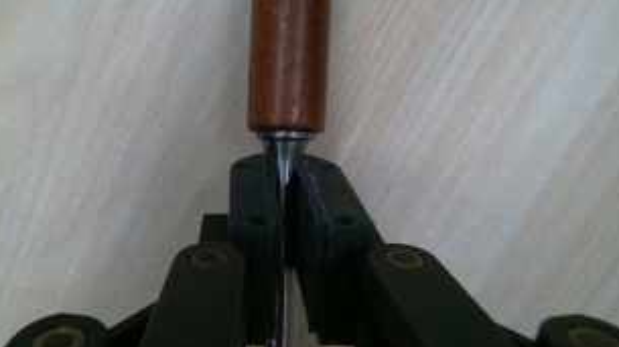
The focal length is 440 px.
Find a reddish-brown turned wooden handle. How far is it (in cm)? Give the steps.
Location: (289, 63)
Edges: (252, 39), (327, 42)
Size in the image = √((327 - 252)² + (42 - 39)²) = 75 px
Physical size ≈ 1.5 cm
Depth = focal length · physical size / size in the image = 440 · 1.5 / 75 = 8.8 cm
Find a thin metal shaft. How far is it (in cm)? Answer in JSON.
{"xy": [283, 143], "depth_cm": 9.5}
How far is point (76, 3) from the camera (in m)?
0.116
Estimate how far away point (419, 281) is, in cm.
6.9
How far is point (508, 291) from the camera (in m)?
0.109
